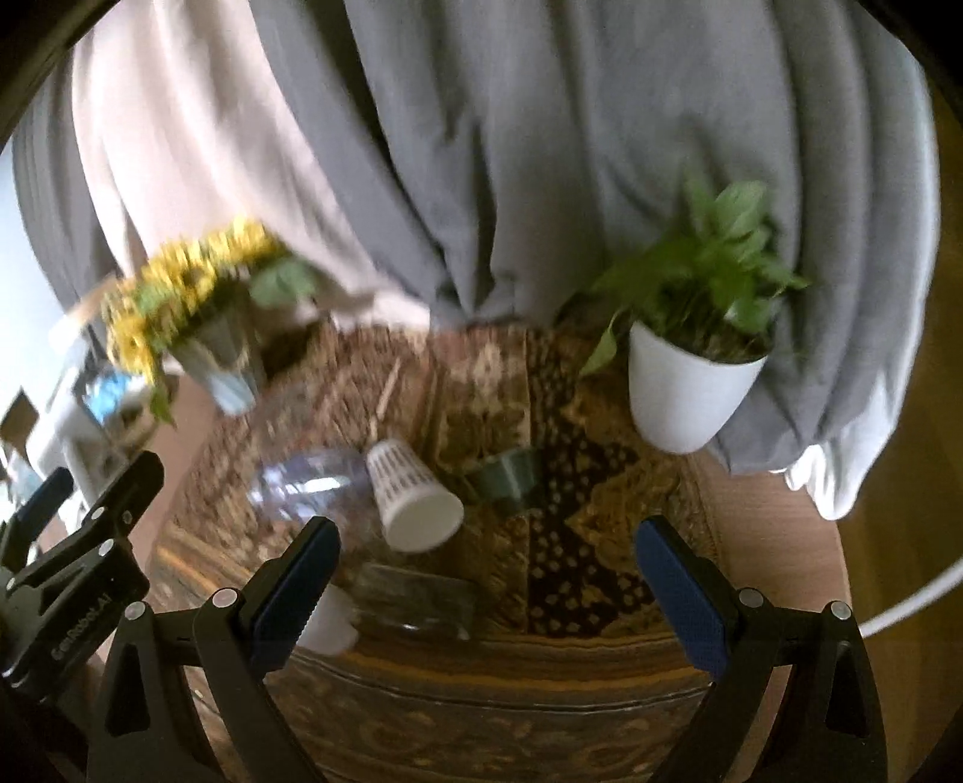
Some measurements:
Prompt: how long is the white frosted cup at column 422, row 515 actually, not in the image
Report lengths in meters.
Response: approx. 0.107 meters

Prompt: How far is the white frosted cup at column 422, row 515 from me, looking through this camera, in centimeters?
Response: approx. 30.6 centimeters

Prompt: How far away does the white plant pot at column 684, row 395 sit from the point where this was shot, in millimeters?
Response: approx. 296 millimeters

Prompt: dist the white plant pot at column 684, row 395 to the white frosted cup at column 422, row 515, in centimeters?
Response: approx. 25.2 centimeters

